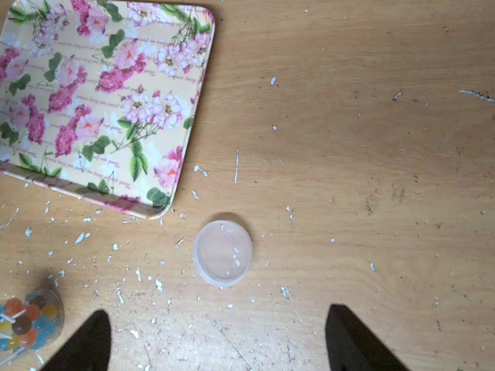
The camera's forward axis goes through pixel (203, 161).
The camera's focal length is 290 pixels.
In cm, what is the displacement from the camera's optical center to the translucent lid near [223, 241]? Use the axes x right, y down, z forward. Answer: (1.0, 7.2, 27.3)
